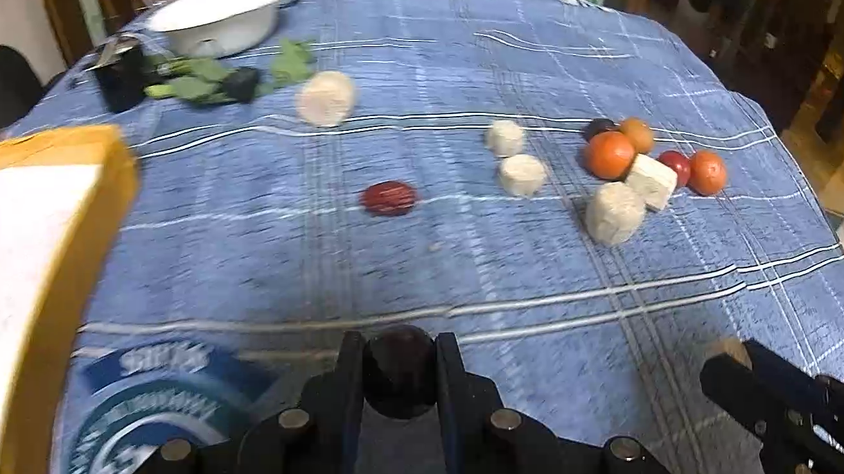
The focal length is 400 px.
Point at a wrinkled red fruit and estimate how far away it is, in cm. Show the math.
Pixel: (390, 197)
Opposite edges: (360, 198), (416, 198)
Size in the image = 416 - 360 = 56 px
True size: about 2.7 cm
Depth = focal length * true size / size in the image = 400 * 2.7 / 56 = 19.3 cm
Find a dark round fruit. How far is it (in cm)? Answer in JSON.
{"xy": [601, 124], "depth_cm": 23.9}
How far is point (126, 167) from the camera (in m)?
0.19
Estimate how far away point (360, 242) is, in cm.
18.8
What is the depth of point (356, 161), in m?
0.22
